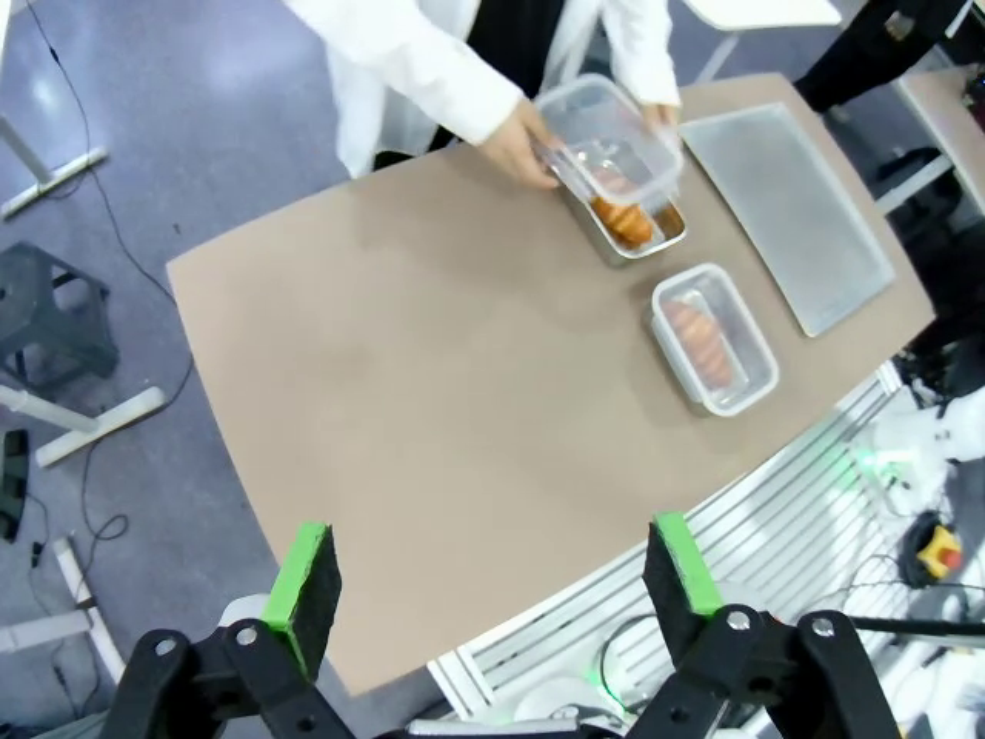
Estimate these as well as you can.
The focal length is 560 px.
> Which way should the wrist camera pan, left or right, to push the croissant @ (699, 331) out of the image soonest?
left
> Turn the image upside down: which of the croissant or the lid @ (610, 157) would now appear higher?
the croissant
> To push the croissant off the farther of the photo's left and right edges, which side of it do I poke, left or right?
right
